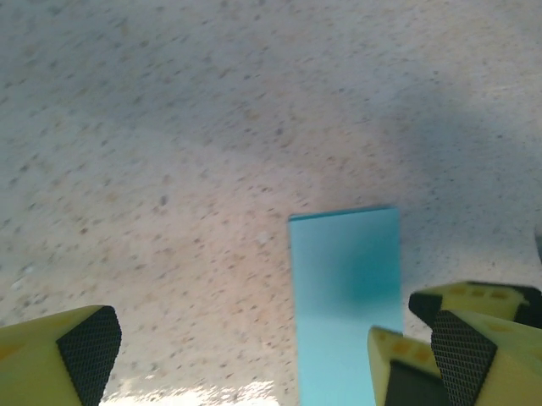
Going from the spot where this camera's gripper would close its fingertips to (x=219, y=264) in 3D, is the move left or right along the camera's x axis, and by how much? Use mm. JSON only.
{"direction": "left", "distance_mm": 31}

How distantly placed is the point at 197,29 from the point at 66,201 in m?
0.12

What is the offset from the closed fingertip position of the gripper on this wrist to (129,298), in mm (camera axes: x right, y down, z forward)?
(-75, 16, 78)

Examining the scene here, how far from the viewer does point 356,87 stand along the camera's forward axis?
0.24 metres

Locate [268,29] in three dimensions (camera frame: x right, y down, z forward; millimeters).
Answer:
(-2, -113, 213)

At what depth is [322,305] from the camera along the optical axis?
0.743 ft

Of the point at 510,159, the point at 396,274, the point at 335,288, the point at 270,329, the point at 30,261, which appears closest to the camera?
the point at 30,261

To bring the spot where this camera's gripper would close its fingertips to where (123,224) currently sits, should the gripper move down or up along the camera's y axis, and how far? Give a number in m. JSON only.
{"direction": "up", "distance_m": 0.023}

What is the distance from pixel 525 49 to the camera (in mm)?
358

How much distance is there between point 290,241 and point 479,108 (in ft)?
0.80

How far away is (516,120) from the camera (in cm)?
34.6

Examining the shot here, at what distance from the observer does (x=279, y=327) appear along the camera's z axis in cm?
21.1

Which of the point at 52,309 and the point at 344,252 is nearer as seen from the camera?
the point at 52,309

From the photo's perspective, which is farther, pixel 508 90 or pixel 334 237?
pixel 508 90

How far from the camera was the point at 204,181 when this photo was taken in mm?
191

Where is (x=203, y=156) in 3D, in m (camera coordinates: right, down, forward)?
(-0.039, -0.027, 0.191)

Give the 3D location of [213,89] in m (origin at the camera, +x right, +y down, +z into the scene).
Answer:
(-0.034, -0.067, 0.195)

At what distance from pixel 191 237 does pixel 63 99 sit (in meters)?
0.09

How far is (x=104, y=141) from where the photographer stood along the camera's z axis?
168 millimetres

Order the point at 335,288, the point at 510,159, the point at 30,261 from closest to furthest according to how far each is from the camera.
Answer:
1. the point at 30,261
2. the point at 335,288
3. the point at 510,159

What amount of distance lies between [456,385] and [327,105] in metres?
0.19

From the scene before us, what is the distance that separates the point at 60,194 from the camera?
0.16 meters

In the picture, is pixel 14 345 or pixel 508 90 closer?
pixel 14 345

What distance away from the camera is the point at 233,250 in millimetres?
198

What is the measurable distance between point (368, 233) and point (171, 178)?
0.15m

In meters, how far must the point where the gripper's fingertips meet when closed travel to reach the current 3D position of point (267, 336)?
0.12

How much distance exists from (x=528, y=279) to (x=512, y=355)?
1.212 feet
